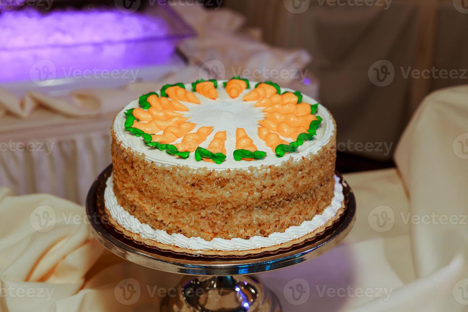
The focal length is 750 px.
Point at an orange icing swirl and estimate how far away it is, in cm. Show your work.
Pixel: (194, 139)
Opposite edges: (177, 150), (212, 127)
Span in the image = √((212 − 177)² + (150 − 127)²) = 42 px
Actual span ≈ 4.8 cm
Distance = focal length × actual span / span in the image = 750 × 4.8 / 42 = 85.7 cm
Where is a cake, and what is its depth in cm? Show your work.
Pixel: (222, 168)
Opposite edges: (113, 170), (334, 164)
Span in the image = √((334 − 113)² + (170 − 164)²) = 221 px
Actual span ≈ 25.2 cm
Distance = focal length × actual span / span in the image = 750 × 25.2 / 221 = 85.5 cm
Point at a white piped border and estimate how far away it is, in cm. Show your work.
Pixel: (218, 242)
Opposite edges: (111, 216), (334, 216)
Span in the image = 334 − 111 = 223 px
Actual span ≈ 25.3 cm
Distance = focal length × actual span / span in the image = 750 × 25.3 / 223 = 85.1 cm
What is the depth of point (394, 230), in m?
1.094
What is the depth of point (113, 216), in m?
0.885
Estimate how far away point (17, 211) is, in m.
1.049
